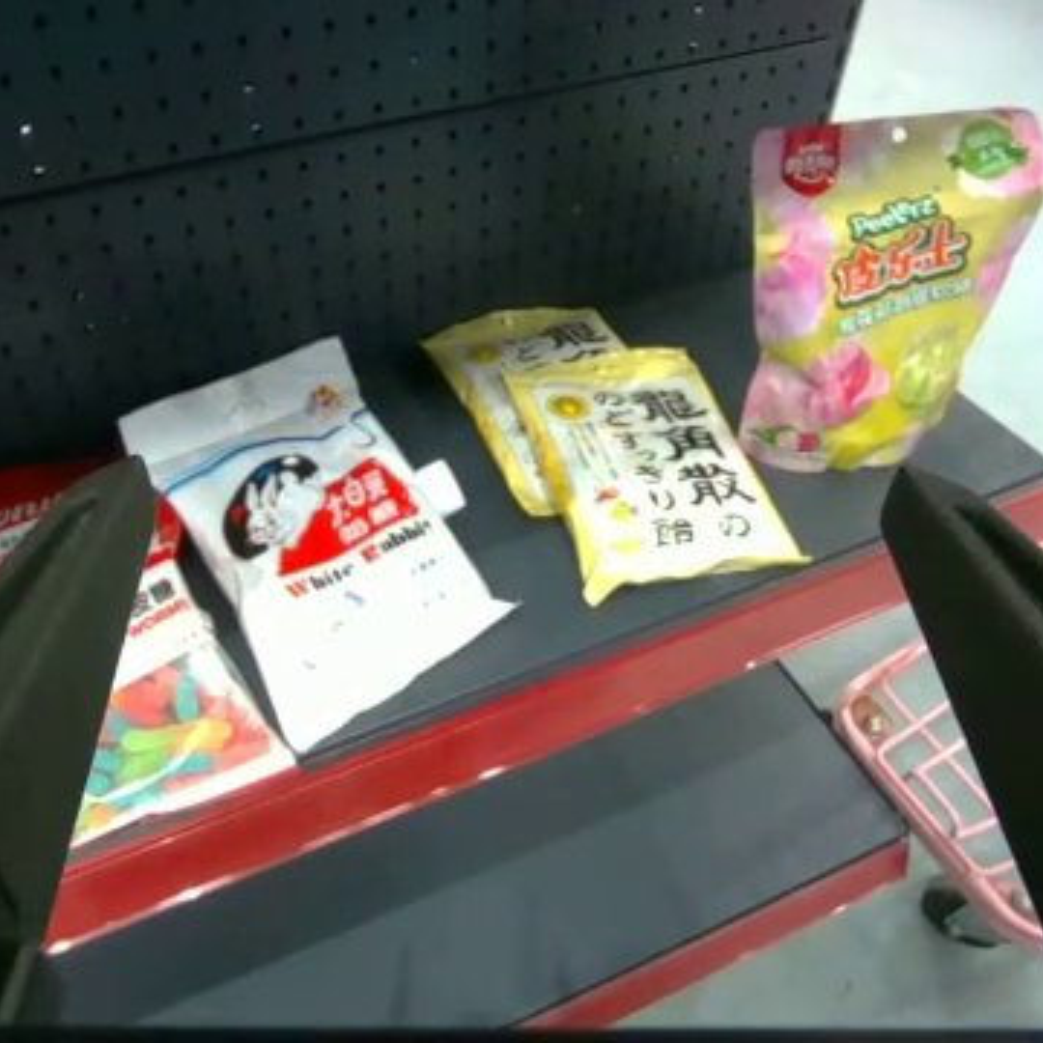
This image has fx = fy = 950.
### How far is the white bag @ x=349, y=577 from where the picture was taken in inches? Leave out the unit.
19.0

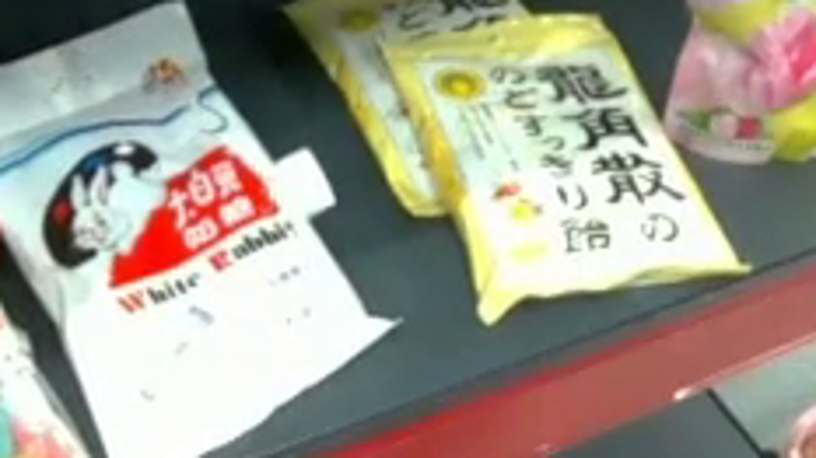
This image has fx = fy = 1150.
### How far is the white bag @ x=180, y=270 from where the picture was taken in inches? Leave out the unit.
19.2

